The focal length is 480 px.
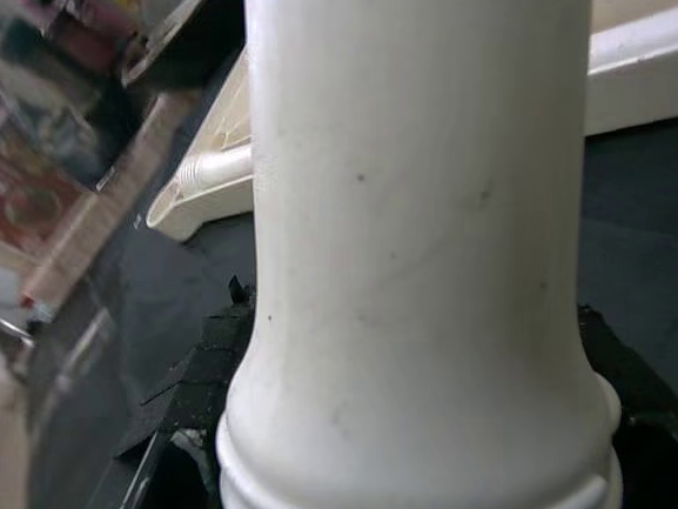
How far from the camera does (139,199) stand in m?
0.622

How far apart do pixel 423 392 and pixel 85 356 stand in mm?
480

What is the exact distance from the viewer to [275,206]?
6.1 cm

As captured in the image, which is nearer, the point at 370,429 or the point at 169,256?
the point at 370,429

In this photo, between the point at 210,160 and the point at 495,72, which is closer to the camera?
the point at 495,72

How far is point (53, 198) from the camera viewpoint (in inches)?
33.73

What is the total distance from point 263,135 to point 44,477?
16.85 inches

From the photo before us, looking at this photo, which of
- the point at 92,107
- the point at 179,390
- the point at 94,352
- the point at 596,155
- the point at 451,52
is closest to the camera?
the point at 451,52

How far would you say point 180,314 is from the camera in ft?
1.195

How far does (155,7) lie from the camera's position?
63.9 cm

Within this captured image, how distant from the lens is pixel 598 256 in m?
0.162

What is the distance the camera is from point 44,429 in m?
0.433

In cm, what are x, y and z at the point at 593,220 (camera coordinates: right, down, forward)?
(9.2, -1.2, 16.9)

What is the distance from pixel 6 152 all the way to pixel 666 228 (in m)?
0.948

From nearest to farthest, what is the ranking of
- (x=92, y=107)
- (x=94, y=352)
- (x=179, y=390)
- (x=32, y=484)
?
(x=179, y=390), (x=32, y=484), (x=94, y=352), (x=92, y=107)

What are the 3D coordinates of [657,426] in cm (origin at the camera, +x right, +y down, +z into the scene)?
(4.2, 2.3, 6.2)

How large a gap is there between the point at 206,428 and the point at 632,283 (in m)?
0.140

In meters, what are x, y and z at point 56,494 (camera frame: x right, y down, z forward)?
(-0.200, 0.170, 0.349)

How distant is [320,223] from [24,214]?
0.958 m

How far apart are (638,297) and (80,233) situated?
916 mm

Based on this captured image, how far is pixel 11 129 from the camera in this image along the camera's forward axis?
80.9cm

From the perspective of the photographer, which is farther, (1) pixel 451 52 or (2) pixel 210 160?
(2) pixel 210 160

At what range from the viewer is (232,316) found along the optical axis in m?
0.089
